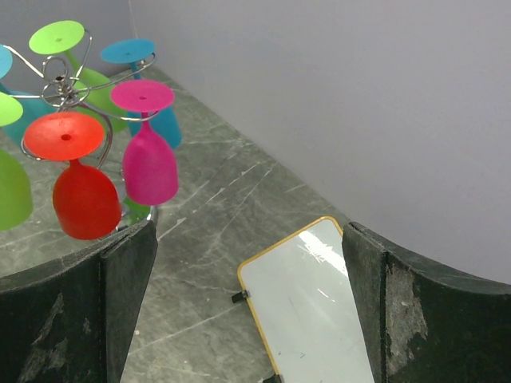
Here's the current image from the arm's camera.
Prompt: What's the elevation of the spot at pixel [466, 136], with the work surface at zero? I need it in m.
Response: 0.325 metres

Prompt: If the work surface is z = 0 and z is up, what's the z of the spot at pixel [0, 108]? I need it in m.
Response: 0.337 metres

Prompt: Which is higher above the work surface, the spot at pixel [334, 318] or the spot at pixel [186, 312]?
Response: the spot at pixel [334, 318]

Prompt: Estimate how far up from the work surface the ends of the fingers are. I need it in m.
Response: 0.477 metres

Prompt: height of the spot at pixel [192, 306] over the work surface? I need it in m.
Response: 0.000 metres

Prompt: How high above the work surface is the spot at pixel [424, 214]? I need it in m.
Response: 0.150 metres

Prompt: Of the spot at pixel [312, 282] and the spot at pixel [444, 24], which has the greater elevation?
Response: the spot at pixel [444, 24]

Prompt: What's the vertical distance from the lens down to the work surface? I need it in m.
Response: 0.608 metres

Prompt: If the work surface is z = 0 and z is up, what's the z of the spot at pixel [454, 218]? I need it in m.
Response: 0.185 metres

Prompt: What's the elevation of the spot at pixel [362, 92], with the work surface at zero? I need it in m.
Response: 0.293 metres

